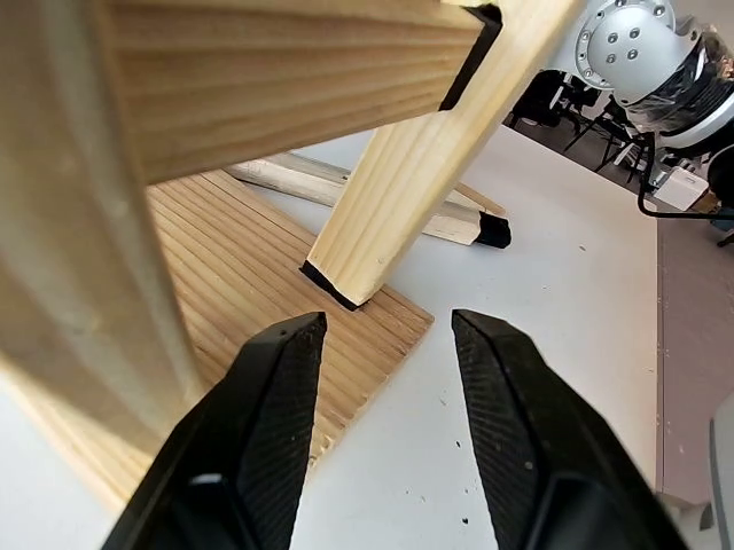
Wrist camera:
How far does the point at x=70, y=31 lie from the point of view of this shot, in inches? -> 1.4 inches
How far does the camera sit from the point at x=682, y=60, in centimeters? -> 20.4 centimeters
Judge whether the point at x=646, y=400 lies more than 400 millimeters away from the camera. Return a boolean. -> false
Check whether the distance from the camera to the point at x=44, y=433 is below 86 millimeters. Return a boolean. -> false
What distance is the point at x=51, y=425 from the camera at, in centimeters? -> 13.2 centimeters
